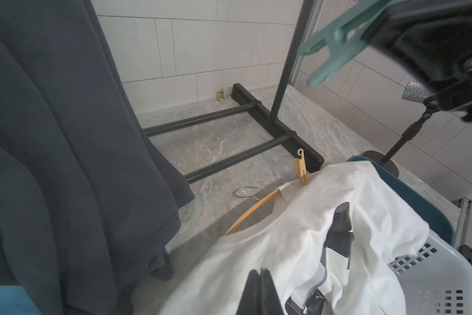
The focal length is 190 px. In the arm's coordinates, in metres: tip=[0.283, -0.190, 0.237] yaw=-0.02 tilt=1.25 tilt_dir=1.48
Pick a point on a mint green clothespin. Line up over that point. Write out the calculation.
Mint green clothespin: at (356, 20)
Going straight down, the gripper lands: below the picture
Error right in the picture: about 0.023 m
Error up in the picture: about 0.072 m
Picture right, in the arm's axes = (cos(yaw), sin(yaw)) = (cos(-0.02), sin(-0.02)) = (1.000, -0.020)
Picture up, in the arm's axes = (-sin(yaw), cos(yaw)) = (0.020, 1.000)
Move = error right * picture right + error up * picture up = 0.023 * (1.000, -0.020) + 0.072 * (0.020, 1.000) = (0.024, 0.072) m
Goal = tip + move = (0.283, -0.190) + (0.024, 0.072) = (0.307, -0.118) m
Distance to move = sqrt(0.024^2 + 0.072^2) = 0.076 m
Lined up already (within 0.02 m)? 0.076 >= 0.02, so no
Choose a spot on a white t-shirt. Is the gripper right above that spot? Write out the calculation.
White t-shirt: at (281, 245)
Going straight down, the gripper lands: below the picture
Error right in the picture: about 0.048 m
Error up in the picture: about 0.063 m
Picture right, in the arm's axes = (cos(yaw), sin(yaw)) = (cos(-0.02), sin(-0.02)) = (1.000, -0.020)
Picture up, in the arm's axes = (-sin(yaw), cos(yaw)) = (0.020, 1.000)
Move = error right * picture right + error up * picture up = 0.048 * (1.000, -0.020) + 0.063 * (0.020, 1.000) = (0.049, 0.062) m
Goal = tip + move = (0.283, -0.190) + (0.049, 0.062) = (0.332, -0.128) m
Distance to move = sqrt(0.049^2 + 0.062^2) = 0.079 m
Lined up (within 0.02 m)? 0.079 >= 0.02, so no
